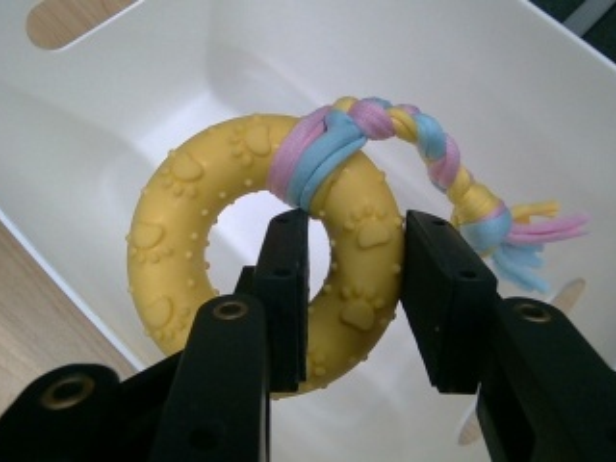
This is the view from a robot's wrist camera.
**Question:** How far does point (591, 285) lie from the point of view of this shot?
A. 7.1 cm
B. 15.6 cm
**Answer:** B.

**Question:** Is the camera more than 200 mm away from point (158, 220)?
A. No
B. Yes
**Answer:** A.

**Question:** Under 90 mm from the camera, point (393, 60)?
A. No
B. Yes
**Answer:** A.

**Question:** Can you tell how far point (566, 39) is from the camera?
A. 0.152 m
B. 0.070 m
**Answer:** A.

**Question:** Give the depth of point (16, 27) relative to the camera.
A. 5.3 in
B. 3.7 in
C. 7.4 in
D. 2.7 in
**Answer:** C.

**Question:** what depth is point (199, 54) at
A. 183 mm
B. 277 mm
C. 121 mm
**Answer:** B.

